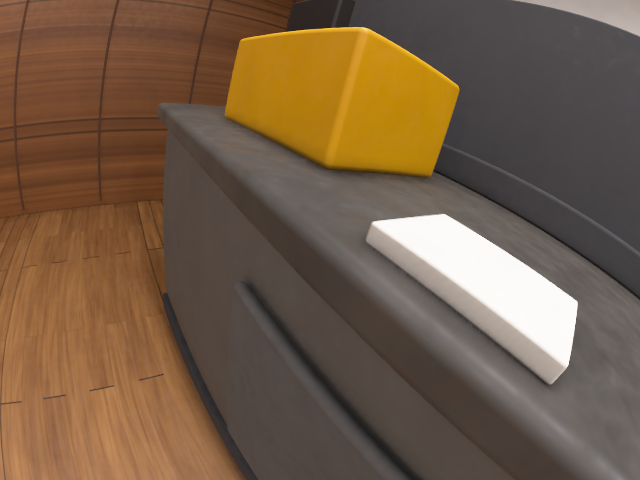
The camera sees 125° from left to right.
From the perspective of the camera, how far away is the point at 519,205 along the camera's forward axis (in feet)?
2.258

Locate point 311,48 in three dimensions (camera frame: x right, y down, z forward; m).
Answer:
(-0.017, -0.376, 0.490)

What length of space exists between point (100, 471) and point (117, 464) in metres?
0.084

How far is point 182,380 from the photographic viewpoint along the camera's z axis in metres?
1.157

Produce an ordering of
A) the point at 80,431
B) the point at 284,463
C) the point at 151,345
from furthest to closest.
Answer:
the point at 151,345
the point at 80,431
the point at 284,463

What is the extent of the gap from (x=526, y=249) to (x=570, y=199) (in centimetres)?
45.0

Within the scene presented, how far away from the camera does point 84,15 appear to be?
1.294 metres

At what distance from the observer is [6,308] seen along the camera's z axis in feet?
3.217

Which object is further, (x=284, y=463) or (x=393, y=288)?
(x=284, y=463)

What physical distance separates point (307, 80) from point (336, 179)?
21.8 cm

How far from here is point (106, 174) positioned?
2.166 metres

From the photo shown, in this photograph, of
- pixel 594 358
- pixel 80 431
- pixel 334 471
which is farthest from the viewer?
pixel 80 431

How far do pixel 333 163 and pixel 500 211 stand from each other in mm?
485

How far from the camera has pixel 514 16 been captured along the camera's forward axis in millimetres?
631

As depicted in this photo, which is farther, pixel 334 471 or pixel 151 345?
pixel 151 345

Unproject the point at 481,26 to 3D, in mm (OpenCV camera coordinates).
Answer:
(579, -765, 737)

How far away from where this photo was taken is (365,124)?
1.640ft

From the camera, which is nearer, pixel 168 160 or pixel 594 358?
pixel 594 358

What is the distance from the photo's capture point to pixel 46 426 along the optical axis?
65.2cm

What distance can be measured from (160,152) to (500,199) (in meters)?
2.746

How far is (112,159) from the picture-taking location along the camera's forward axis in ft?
7.021

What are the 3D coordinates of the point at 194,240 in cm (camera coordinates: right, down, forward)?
(-37.9, 0.2, 82.8)

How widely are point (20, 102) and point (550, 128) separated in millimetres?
3342
